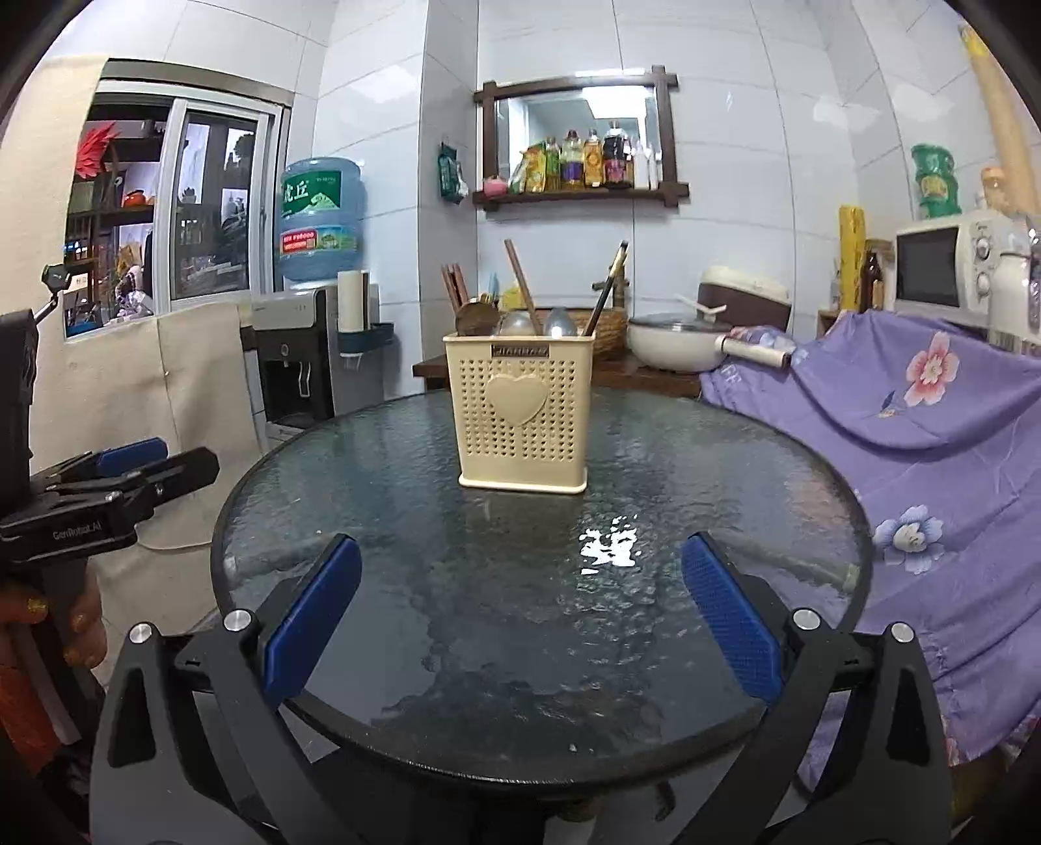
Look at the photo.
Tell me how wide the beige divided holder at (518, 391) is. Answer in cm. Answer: 13.0
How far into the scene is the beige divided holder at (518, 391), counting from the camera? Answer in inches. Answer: 14.7
